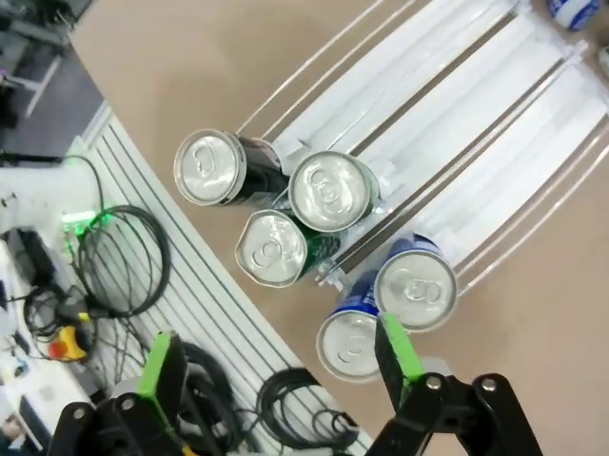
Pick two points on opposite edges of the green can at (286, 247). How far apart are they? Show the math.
True size: about 4.8 cm
Endpoints: (267, 285), (300, 221)
Size in the image = sqrt((300 - 267)^2 + (285 - 221)^2) = 72 px
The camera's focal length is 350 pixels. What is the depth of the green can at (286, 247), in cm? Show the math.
Depth = focal length * true size / size in the image = 350 * 4.8 / 72 = 23.3 cm
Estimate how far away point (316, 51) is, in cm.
34.6
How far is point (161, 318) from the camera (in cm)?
62.0
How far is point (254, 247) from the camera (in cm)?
23.0
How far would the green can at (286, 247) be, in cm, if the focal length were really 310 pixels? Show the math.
Depth = focal length * true size / size in the image = 310 * 4.8 / 72 = 20.7 cm
